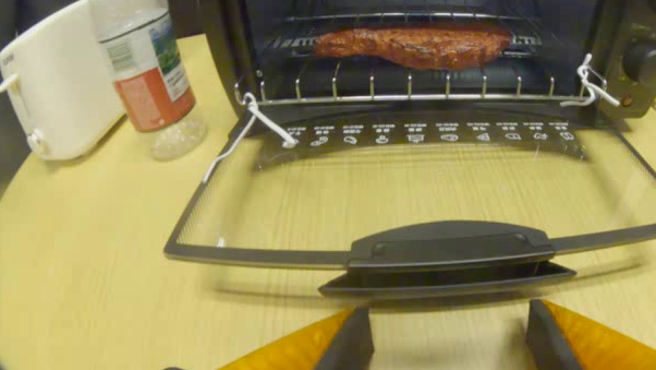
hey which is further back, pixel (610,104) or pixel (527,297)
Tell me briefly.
Farther: pixel (610,104)

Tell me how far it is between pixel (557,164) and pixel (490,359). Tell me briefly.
roughly 0.163 m

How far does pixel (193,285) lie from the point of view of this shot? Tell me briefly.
0.202 m from the camera.

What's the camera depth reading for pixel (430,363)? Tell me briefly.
Pixel (430,363) sits about 0.139 m away.

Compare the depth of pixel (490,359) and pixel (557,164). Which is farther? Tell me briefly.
Pixel (557,164) is the more distant one.

